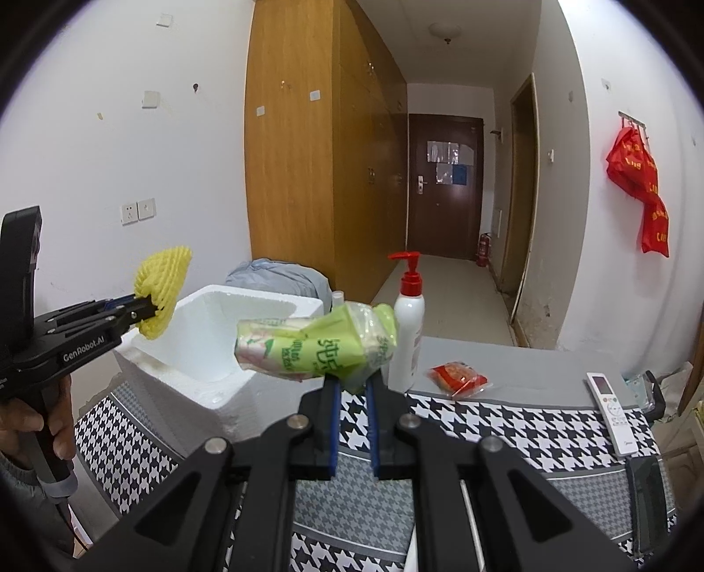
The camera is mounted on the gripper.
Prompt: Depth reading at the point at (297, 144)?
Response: ~1.27 m

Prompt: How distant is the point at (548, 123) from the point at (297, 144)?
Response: ~1.58 m

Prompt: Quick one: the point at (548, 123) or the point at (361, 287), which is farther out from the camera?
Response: the point at (361, 287)

